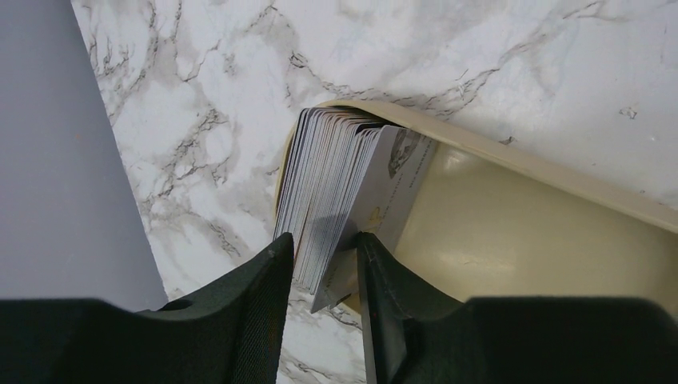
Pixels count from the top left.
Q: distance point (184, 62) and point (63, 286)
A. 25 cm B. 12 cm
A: A.
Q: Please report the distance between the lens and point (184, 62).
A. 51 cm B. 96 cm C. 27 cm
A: C.
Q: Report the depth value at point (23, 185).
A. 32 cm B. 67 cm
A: A.
